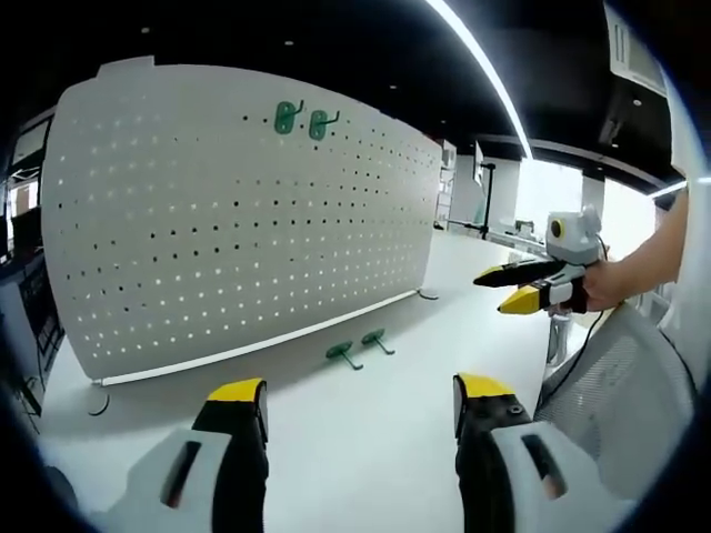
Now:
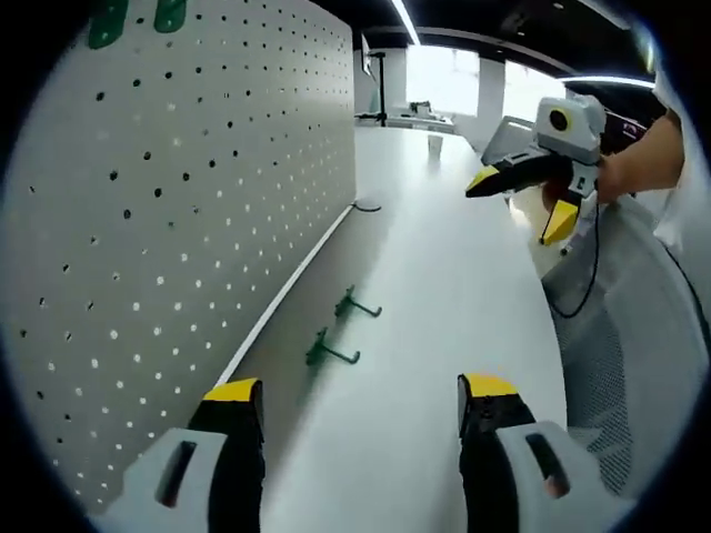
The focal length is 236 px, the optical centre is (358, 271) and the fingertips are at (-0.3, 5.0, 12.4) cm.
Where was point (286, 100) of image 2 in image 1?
[378, 198]
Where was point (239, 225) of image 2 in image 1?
[311, 265]
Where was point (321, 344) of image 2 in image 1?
[343, 352]
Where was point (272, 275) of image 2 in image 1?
[323, 307]
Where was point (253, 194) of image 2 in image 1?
[331, 251]
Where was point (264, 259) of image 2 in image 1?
[321, 294]
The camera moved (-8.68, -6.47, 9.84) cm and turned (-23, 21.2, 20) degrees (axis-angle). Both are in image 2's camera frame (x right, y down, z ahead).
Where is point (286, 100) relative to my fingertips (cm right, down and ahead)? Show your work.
Match in image 1: (378, 198)
Lens distortion: too large to triangulate
Estimated depth ~ 18.9 cm
Right of the camera ~ -7.5 cm
Down from the camera ~ -17.8 cm
Offset = (right, down, depth) - fingertips = (-7.5, -17.8, 18.9) - (-0.3, 5.0, 12.4) = (-7.2, -22.8, 6.5) cm
Between the fingers? no
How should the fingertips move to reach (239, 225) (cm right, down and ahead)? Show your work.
Match in image 1: (311, 265)
Lens distortion: too large to triangulate
Estimated depth ~ 18.6 cm
Right of the camera ~ -10.5 cm
Down from the camera ~ -4.0 cm
Offset = (right, down, depth) - fingertips = (-10.5, -4.0, 18.6) - (-0.3, 5.0, 12.4) = (-10.2, -9.0, 6.2) cm
Between the fingers? no
